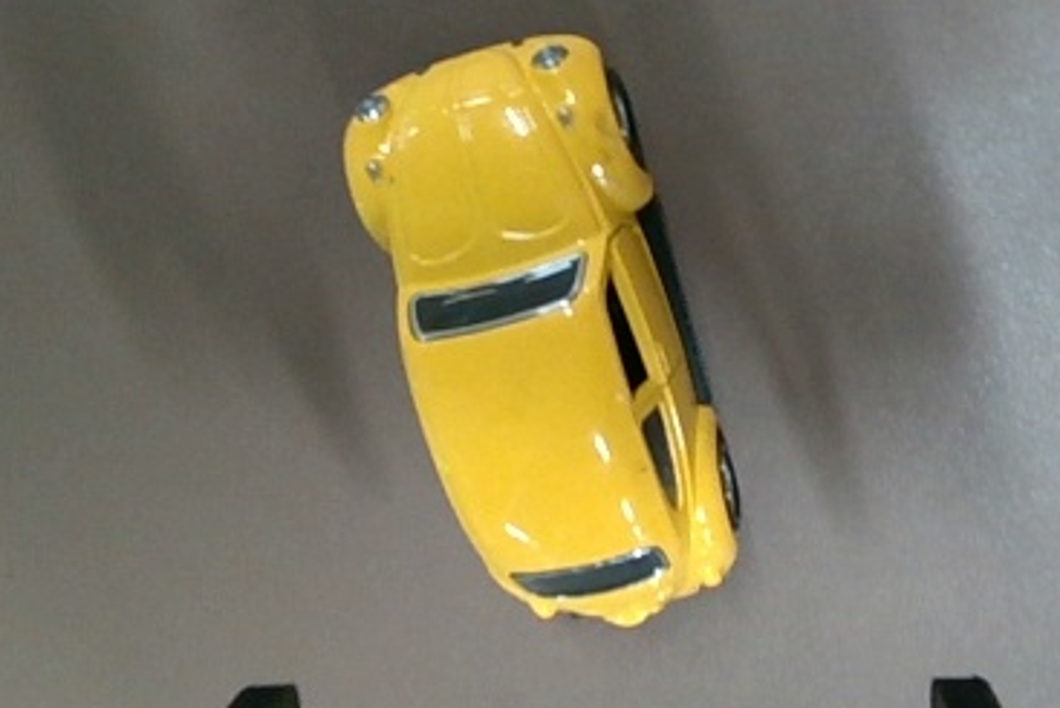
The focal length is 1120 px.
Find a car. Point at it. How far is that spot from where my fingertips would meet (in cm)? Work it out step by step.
Where the fingertips would meet: at (621, 700), depth ≈ 16.4 cm
Car: at (498, 171), depth ≈ 17.1 cm
Ahead = object depth − fingertip depth = 17.1 − 16.4 = 0.7 cm
Right of the fingertips ≈ -1.9 cm
Down from the fingertips ≈ -7.8 cm
Straight-line distance = √(ahead² + right² + down²) = √(0.7² + (-1.9)² + (-7.8)²) = 8.1 cm
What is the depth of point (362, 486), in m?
0.219
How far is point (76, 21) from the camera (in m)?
0.201
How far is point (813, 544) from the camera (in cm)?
21.1
